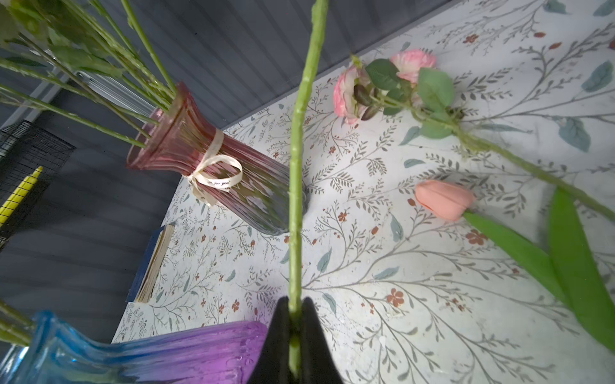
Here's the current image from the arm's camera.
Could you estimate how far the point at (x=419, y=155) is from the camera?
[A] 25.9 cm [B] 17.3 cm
A
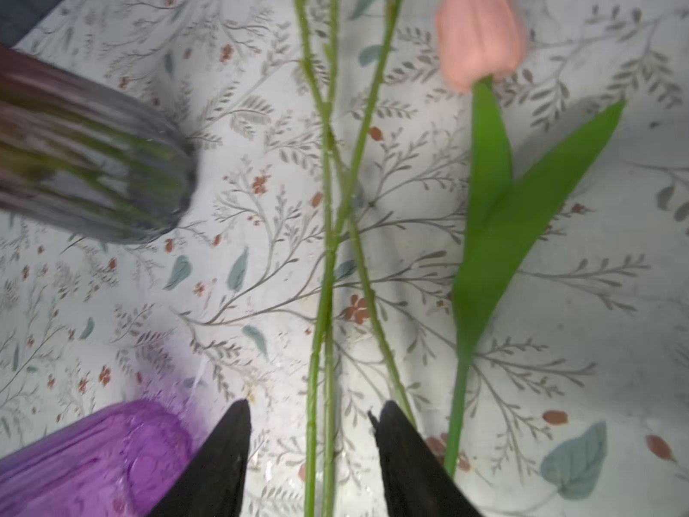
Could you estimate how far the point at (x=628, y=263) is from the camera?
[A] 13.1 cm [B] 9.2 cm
A
